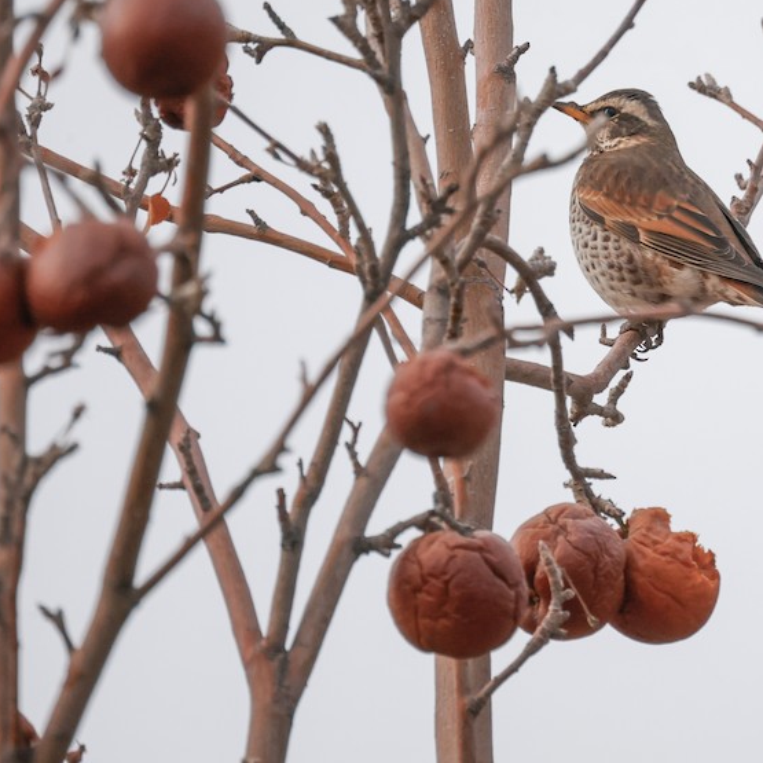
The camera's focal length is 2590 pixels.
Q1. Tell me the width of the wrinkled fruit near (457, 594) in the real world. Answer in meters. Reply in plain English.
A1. From the image, the width of the wrinkled fruit near (457, 594) is estimated at 0.073 m.

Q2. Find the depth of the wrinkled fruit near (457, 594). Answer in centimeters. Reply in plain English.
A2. From the lens, the wrinkled fruit near (457, 594) is about 136.4 cm away.

